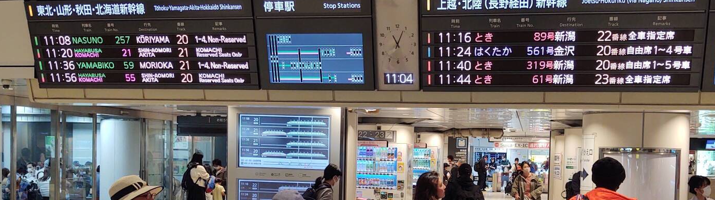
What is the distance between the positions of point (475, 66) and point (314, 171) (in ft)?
12.2

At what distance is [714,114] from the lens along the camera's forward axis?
10.3 m

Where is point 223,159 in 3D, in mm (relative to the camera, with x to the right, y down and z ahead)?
(-4059, 1828, 19524)

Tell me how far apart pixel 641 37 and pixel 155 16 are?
3439 millimetres

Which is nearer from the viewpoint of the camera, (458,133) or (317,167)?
(317,167)

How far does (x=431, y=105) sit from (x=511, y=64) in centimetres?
89

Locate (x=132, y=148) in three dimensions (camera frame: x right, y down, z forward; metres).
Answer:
(-4.61, 0.99, 13.35)

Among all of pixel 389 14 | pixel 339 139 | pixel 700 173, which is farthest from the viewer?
pixel 700 173

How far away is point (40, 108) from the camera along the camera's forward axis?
33.9 feet

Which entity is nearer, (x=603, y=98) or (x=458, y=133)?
(x=603, y=98)

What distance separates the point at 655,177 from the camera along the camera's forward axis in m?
7.66

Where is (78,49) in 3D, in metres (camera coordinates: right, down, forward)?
(-2.16, -0.39, 5.08)

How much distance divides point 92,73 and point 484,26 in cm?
306

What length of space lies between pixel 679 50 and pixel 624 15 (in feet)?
1.40

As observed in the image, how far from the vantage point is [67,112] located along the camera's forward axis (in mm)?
10817

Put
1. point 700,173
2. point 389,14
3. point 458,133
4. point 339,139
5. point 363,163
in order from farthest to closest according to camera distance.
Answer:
point 700,173, point 458,133, point 363,163, point 339,139, point 389,14

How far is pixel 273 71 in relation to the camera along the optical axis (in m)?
4.74

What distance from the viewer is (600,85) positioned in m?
4.11

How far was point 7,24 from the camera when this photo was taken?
5.30 metres

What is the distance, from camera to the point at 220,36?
4733 mm

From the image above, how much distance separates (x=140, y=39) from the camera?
489cm

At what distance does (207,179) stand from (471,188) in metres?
8.94

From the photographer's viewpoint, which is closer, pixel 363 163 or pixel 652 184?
pixel 652 184
